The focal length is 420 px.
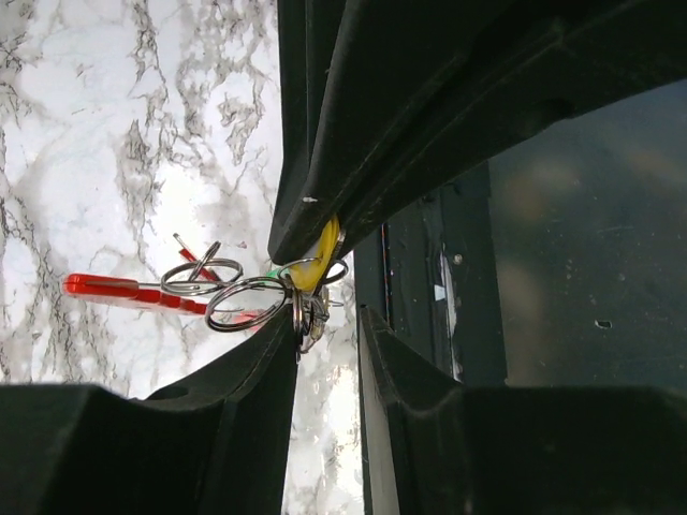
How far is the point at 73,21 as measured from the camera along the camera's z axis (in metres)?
0.393

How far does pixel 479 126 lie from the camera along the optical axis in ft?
0.237

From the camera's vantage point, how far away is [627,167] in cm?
53.3

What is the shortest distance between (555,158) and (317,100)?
19.55 inches

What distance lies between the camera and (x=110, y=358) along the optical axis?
1.159ft

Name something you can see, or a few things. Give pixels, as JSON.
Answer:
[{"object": "keyring", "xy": [108, 288]}]

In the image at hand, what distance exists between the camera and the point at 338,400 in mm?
395

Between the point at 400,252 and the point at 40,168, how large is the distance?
0.341 metres

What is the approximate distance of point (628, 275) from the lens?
1.654 ft

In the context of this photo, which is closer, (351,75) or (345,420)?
(351,75)

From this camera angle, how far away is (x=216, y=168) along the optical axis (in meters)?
0.403

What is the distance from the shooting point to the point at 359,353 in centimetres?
40.7

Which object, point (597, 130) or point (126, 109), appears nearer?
point (126, 109)

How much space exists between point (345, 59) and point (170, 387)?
0.216 feet

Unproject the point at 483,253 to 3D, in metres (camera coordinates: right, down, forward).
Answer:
(0.150, -0.010, 0.458)

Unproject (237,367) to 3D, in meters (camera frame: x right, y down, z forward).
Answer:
(-0.023, 0.023, 0.090)

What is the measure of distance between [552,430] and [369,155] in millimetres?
60

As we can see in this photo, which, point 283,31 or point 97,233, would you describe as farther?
point 97,233
